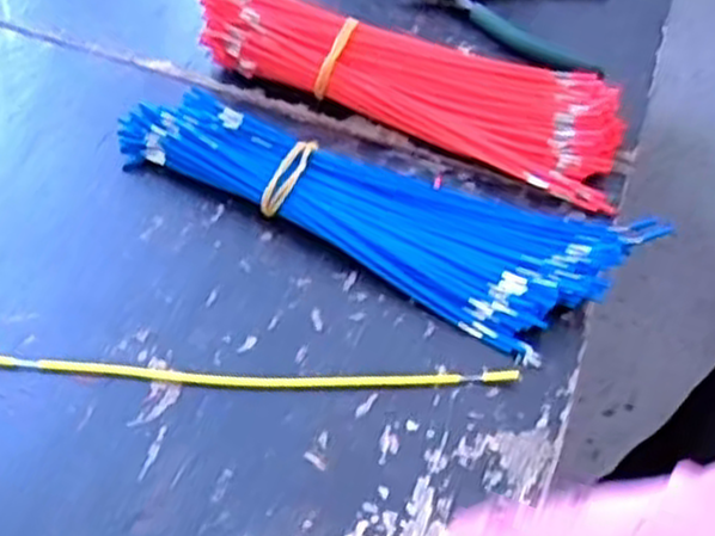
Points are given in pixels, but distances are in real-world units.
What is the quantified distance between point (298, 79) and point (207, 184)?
0.307 ft

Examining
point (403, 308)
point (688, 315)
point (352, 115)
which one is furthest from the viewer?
point (688, 315)

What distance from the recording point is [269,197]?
0.456 m

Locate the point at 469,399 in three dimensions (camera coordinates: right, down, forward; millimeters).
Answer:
(48, 56, 398)

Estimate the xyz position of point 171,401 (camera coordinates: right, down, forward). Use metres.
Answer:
(-0.078, 0.056, 0.387)

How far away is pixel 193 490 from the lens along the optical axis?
1.176 ft

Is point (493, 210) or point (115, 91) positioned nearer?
point (493, 210)

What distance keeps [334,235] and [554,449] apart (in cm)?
14.4

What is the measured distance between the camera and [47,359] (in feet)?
1.298

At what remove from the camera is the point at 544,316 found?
420mm

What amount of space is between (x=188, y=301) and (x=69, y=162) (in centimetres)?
12.1

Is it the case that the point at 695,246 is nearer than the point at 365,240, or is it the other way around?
the point at 365,240

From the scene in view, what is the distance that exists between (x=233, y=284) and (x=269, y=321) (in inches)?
1.11

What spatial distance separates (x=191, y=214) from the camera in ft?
1.516

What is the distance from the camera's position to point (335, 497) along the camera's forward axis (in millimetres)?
360

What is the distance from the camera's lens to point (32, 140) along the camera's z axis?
1.642 feet

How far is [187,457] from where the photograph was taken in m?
0.368

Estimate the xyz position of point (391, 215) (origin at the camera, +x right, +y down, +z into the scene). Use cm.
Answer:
(1.7, -2.6, 45.6)

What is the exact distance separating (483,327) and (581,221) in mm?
98

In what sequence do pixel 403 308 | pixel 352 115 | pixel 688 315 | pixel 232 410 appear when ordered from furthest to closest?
pixel 688 315, pixel 352 115, pixel 403 308, pixel 232 410

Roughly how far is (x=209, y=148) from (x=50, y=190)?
8.6 centimetres

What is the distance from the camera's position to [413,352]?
0.414 meters
